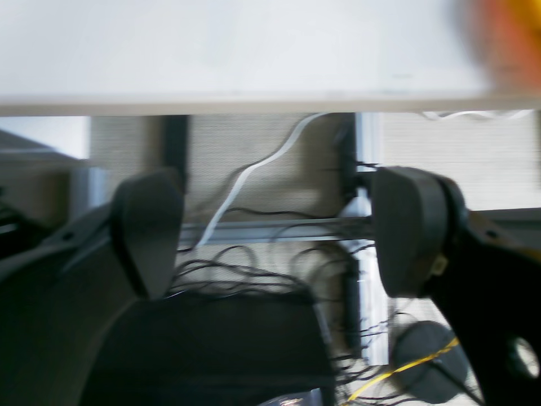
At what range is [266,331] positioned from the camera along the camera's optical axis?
647 mm

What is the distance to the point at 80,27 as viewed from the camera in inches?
7.55

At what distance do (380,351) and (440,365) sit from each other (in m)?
0.193

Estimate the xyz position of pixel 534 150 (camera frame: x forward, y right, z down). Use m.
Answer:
(1.002, 0.909, -0.181)

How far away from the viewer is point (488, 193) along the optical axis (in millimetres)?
1007

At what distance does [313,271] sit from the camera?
95.3 cm

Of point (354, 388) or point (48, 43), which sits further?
point (354, 388)

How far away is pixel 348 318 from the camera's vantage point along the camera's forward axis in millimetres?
929

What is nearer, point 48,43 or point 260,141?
point 48,43

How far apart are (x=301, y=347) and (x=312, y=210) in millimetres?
475

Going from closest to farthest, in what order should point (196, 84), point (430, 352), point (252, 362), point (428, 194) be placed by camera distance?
point (428, 194), point (196, 84), point (252, 362), point (430, 352)

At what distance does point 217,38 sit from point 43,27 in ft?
0.353

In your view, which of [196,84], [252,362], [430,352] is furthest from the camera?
[430,352]

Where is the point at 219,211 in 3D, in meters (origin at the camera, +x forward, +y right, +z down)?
(0.993, -0.162, 0.028)

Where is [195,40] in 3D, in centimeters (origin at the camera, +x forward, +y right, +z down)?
(18.6, -4.5, -9.7)

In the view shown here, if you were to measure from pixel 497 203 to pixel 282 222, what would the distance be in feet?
2.431

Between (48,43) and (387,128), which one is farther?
(387,128)

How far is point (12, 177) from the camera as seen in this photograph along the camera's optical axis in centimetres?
95.5

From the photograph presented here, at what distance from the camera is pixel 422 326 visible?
3.004ft

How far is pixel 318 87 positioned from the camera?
0.588ft

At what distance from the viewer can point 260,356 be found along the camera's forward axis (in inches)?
21.26

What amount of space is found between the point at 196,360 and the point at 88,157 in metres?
0.813

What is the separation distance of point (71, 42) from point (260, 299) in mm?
798
